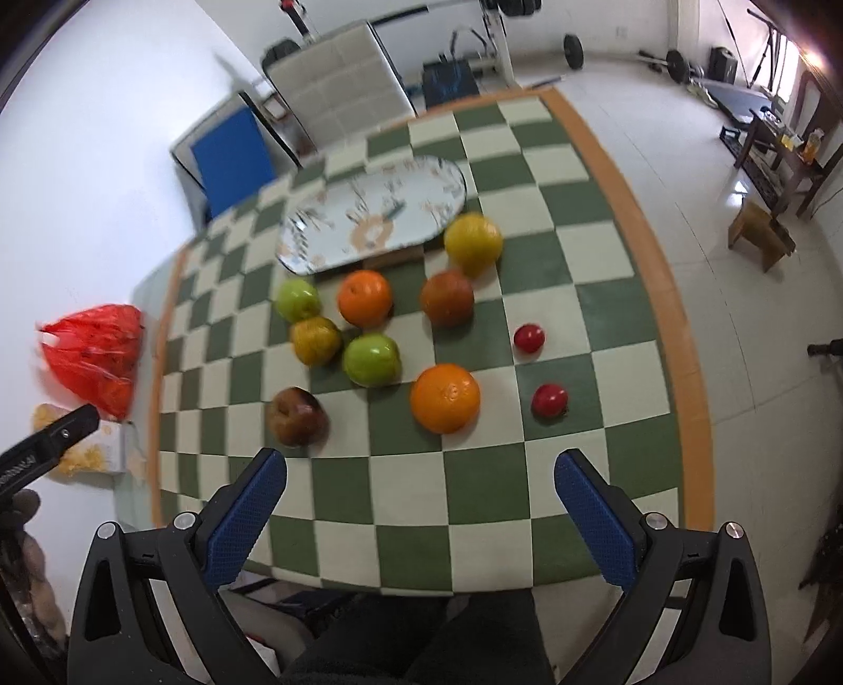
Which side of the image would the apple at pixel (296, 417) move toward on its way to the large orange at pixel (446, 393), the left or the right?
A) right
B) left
A)
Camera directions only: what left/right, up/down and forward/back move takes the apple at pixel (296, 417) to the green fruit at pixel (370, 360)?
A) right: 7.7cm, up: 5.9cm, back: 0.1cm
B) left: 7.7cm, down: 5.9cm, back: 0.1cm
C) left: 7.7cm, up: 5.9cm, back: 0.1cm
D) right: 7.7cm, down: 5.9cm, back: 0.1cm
A)
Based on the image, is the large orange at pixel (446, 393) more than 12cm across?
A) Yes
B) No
B)
